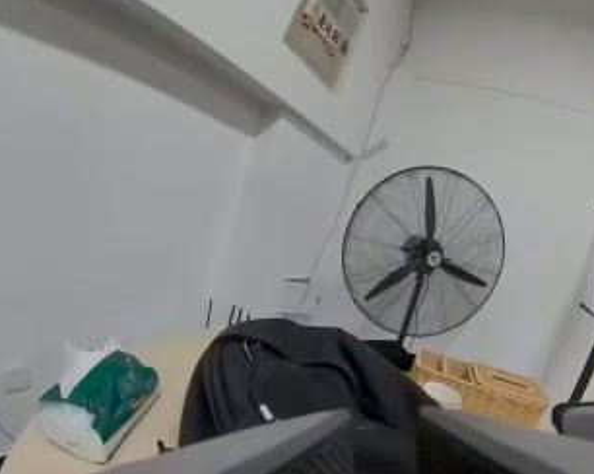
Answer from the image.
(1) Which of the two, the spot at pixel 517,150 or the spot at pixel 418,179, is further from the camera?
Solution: spot at pixel 517,150
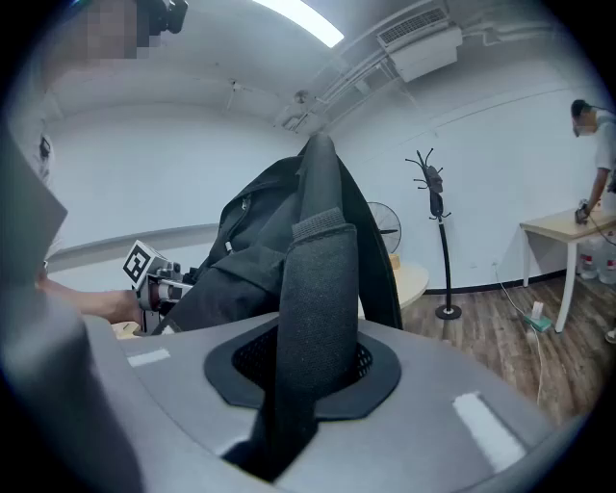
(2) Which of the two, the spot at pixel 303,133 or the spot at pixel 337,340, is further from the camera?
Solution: spot at pixel 303,133
